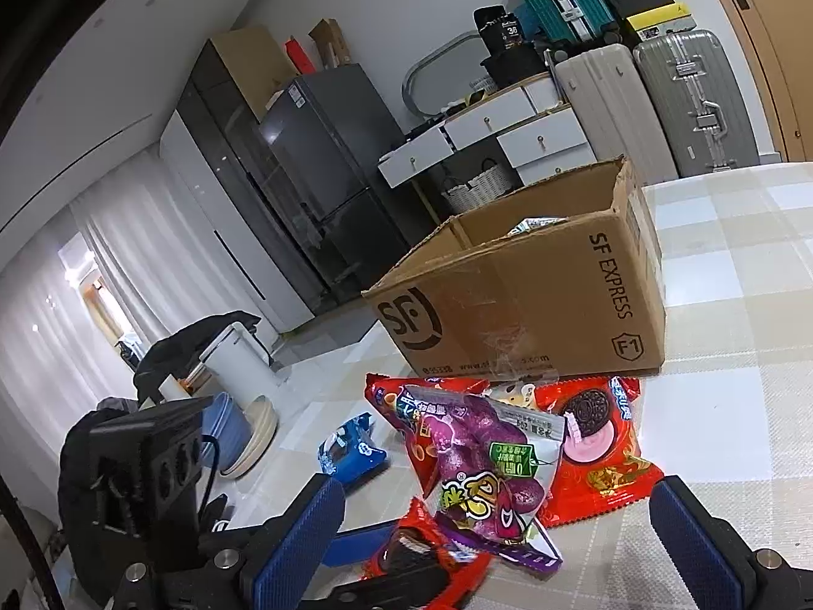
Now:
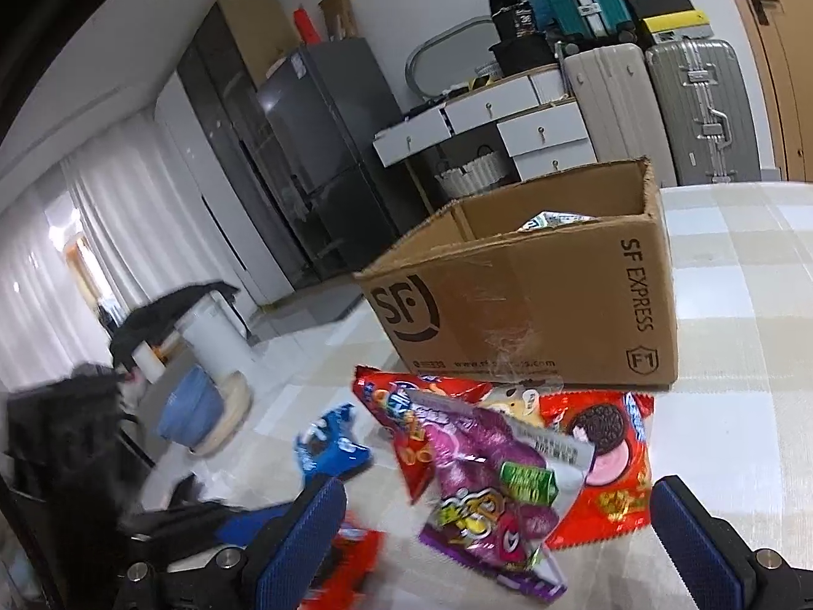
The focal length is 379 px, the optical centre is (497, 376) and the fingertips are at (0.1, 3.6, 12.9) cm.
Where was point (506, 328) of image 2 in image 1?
[500, 328]
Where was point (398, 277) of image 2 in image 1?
[400, 290]
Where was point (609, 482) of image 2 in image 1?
[596, 459]
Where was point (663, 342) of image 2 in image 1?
[644, 327]
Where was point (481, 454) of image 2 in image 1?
[474, 439]
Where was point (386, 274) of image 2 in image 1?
[389, 289]
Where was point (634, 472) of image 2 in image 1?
[620, 448]
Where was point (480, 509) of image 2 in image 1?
[480, 492]
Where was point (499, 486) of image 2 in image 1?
[492, 467]
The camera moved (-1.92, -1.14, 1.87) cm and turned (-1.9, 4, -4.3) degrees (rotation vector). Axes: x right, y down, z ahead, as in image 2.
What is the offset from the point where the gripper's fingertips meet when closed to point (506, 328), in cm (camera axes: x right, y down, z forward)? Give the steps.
Match in image 1: (500, 328)
Lens distortion: small
Without the rotation = (500, 328) rotated by (1.9, -4, 4.3) degrees = (478, 314)
Parallax in x = 478 − 506 = -28 px
Pixels from centre = 478 − 497 = -19 px
Depth = (focal length × move right − pixels from centre × move ahead) / parallax = (379 × (-1.92) − (-19) × 1.87) / (-28) = (-727.68 − (-35.53)) / (-28) = -692.15 / (-28) = 24.7 cm
Right of the camera = (x − centre x) × depth / focal length = (506 − 497) × 24.7 / 379 = 0.6 cm
Down from the camera = (y − centre y) × depth / focal length = (328 − 376) × 24.7 / 379 = -3.1 cm
From the fingertips = (right, down, depth) − fingertips = (0.6, -3.1, 24.7) − (0.1, 3.6, 12.9) = (0.5, -6.7, 11.8) cm
If I closed now, would that point be between the fingertips? no
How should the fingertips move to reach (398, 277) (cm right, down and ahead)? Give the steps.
Match in image 1: (400, 290)
Lens distortion: small
Without the rotation = (400, 290) rotated by (1.9, -4, 4.3) degrees = (378, 267)
Parallax in x = 378 − 398 = -20 px
Pixels from centre = 378 − 497 = -119 px
Depth = (focal length × move right − pixels from centre × move ahead) / parallax = (379 × (-1.92) − (-119) × 1.87) / (-20) = (-727.68 − (-222.53)) / (-20) = -505.15 / (-20) = 25.3 cm
Right of the camera ≈ -6.9 cm
Down from the camera ≈ -7.0 cm
From the fingertips = (right, down, depth) − fingertips = (-6.9, -7.0, 25.3) − (0.1, 3.6, 12.9) = (-7.0, -10.6, 12.4) cm
If I closed now, would that point be between the fingertips? no
